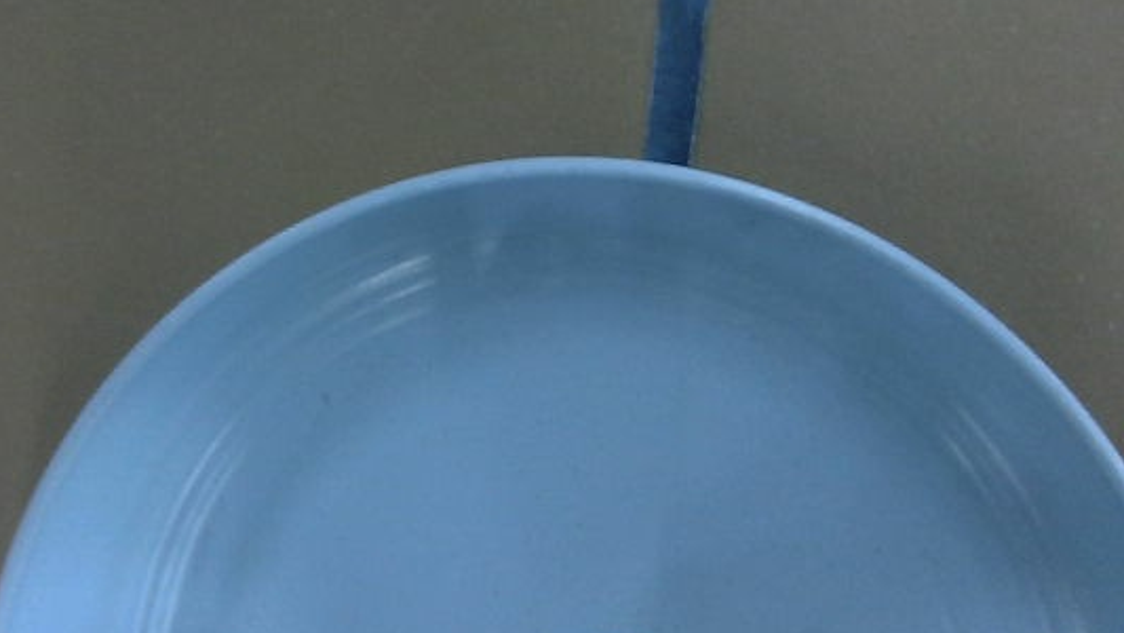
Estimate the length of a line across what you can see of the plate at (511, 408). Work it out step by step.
Real size ~ 17.0 cm
Edge pixels: (66, 442), (1106, 442)
Size in the image = 1106 - 66 = 1040 px
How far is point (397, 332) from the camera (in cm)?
18.0
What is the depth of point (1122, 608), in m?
0.155
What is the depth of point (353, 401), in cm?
18.2
